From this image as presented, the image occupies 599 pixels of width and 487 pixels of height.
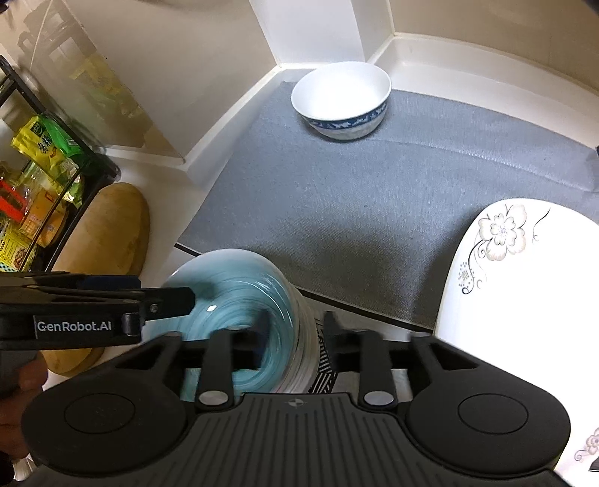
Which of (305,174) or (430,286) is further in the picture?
(305,174)

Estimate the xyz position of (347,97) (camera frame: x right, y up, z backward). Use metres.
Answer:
(0.072, 0.203, -0.318)

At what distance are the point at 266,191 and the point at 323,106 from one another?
0.136 metres

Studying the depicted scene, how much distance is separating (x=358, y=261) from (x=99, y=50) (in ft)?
1.173

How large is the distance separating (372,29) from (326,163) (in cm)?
24.2

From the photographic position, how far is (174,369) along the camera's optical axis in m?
0.072

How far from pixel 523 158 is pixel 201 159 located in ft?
1.343

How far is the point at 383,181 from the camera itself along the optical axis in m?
0.287

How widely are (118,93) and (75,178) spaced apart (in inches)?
13.08

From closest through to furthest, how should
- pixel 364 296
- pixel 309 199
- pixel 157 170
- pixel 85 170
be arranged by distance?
pixel 364 296
pixel 309 199
pixel 157 170
pixel 85 170

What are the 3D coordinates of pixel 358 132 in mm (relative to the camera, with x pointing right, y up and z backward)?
(78, 144, -301)

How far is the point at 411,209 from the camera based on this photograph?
0.263m

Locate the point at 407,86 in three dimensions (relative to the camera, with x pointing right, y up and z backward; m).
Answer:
(0.186, 0.272, -0.368)

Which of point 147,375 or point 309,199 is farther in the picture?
point 309,199

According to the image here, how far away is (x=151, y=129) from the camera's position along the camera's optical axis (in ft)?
0.976

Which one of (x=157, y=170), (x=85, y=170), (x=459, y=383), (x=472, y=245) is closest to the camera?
(x=459, y=383)

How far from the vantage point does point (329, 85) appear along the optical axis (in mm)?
327

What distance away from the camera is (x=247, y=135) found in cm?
36.1

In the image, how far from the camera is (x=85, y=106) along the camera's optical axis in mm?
315

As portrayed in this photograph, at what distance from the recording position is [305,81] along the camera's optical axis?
32.9 centimetres

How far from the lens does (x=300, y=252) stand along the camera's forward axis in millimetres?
273

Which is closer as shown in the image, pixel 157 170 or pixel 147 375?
pixel 147 375

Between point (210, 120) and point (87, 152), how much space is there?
13.02 inches
